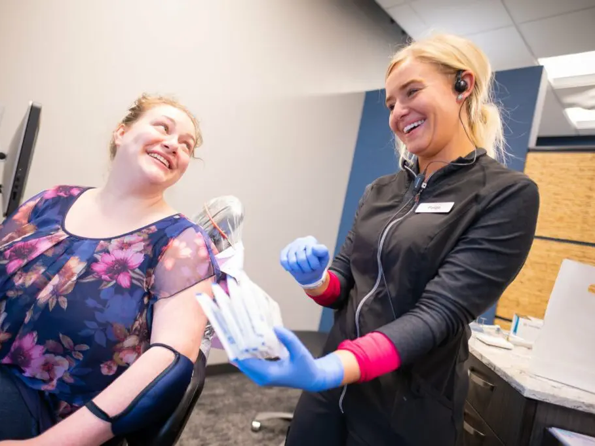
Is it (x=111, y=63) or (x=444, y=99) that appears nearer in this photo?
(x=444, y=99)

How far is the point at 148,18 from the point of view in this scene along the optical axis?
2.15m

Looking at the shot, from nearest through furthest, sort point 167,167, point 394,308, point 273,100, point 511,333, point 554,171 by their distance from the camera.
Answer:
point 394,308 < point 167,167 < point 511,333 < point 554,171 < point 273,100

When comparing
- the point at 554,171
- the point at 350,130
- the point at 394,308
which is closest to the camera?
the point at 394,308

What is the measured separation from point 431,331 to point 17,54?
2.19 m

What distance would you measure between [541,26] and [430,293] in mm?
3428

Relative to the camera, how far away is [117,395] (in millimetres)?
783

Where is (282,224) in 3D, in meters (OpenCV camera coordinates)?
(-0.12, 0.02, 3.01)

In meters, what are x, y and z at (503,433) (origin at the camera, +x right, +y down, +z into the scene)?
(0.61, 0.62, 1.11)

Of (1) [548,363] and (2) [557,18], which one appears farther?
(2) [557,18]

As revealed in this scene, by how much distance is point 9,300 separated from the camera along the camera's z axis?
0.90m

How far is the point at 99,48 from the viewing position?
2006 millimetres

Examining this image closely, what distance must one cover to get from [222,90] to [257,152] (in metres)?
0.49

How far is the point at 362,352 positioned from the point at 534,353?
833 mm

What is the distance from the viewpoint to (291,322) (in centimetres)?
319

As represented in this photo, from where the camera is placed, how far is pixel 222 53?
2.50 m

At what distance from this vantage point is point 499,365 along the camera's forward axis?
1231mm

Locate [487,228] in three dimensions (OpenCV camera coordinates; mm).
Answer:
(368, 11, 733)

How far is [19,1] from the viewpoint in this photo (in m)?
1.78

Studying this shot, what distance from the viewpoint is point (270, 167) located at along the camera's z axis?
9.43 ft

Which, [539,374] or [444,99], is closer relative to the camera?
[444,99]

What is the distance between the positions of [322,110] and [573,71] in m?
2.52

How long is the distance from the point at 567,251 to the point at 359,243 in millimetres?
1597
